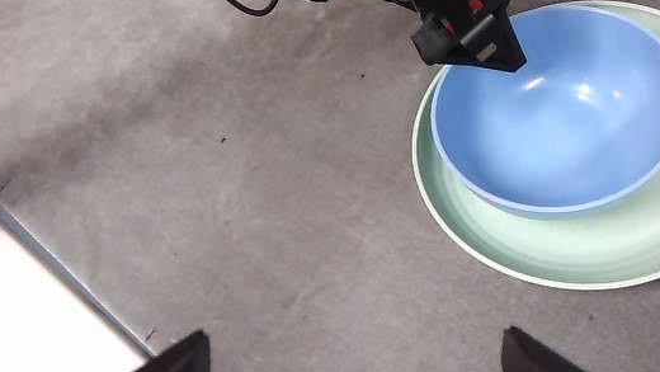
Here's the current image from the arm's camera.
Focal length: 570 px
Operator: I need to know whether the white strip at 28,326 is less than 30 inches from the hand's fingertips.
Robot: Yes
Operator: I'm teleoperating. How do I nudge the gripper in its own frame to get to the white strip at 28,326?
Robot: Left: 9.6 inches; down: 6.5 inches; forward: 10.4 inches
